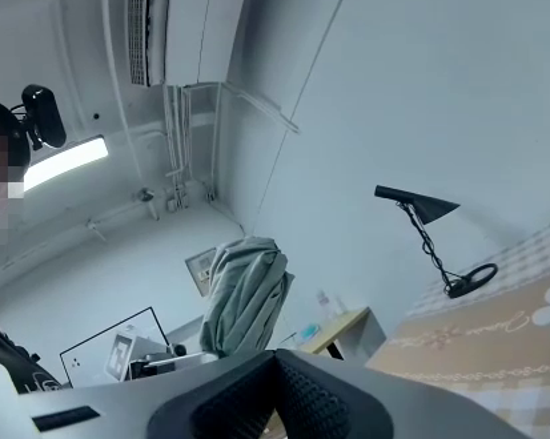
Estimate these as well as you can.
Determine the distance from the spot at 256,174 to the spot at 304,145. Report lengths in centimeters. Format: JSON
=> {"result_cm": 79.3}
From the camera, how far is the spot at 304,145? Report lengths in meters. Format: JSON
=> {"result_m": 1.443}
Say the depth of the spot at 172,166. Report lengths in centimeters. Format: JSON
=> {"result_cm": 232.6}
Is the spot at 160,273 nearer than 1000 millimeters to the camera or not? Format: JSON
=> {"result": false}
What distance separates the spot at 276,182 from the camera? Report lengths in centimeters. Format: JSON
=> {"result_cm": 187.3}
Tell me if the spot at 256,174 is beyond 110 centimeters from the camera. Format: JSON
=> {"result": true}
